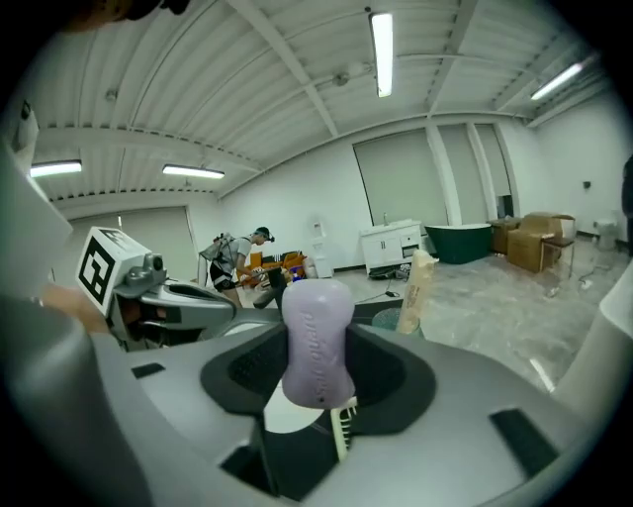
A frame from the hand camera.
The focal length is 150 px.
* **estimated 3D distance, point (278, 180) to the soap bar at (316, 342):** 3.51 meters
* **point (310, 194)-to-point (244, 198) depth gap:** 0.59 meters
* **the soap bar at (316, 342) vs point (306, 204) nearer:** the soap bar at (316, 342)
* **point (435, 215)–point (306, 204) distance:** 2.51 meters
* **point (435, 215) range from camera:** 2.26 meters
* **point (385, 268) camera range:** 2.24 meters
